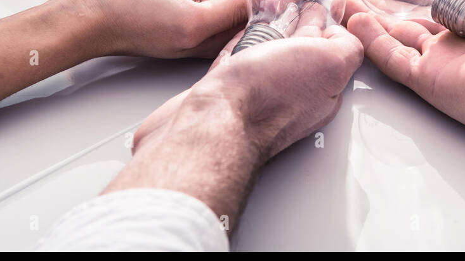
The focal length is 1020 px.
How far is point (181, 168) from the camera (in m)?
0.467
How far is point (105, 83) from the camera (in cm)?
58.8
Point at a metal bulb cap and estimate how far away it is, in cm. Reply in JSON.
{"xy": [257, 36], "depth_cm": 53.7}
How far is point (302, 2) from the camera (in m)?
0.562
